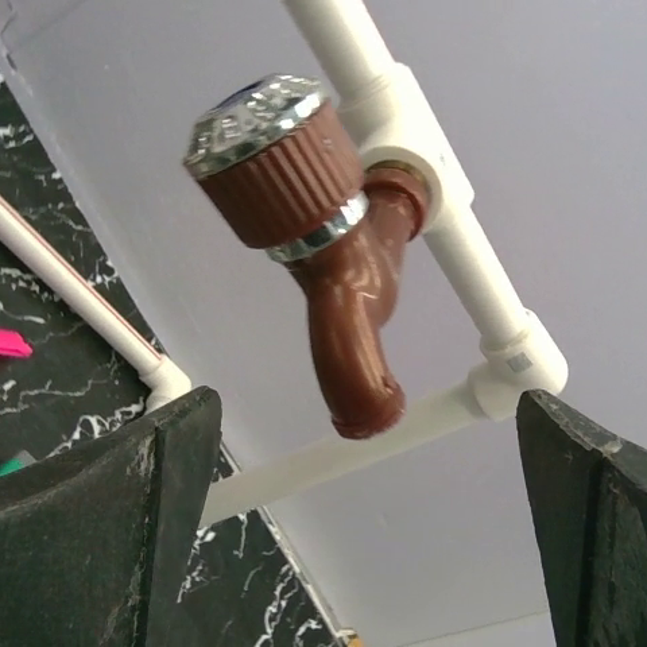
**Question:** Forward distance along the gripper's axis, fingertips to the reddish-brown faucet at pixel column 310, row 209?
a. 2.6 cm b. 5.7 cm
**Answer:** a

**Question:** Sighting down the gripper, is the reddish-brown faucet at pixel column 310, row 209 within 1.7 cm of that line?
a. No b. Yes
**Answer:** a

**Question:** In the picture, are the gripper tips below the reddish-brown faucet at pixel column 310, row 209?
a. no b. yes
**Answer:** b

